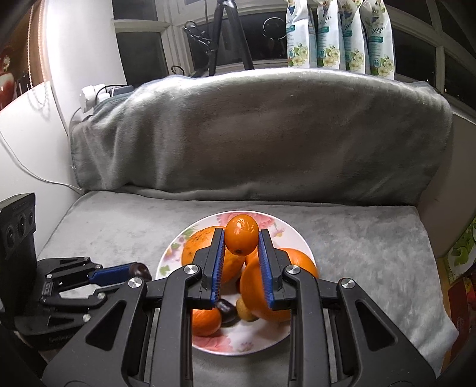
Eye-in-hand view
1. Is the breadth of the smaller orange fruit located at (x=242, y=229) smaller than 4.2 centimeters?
yes
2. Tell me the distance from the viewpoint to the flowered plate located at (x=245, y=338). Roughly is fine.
13 centimeters
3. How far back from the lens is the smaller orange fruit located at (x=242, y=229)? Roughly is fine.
11 centimeters
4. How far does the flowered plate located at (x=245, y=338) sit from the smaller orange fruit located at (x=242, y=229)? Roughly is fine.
11 centimeters
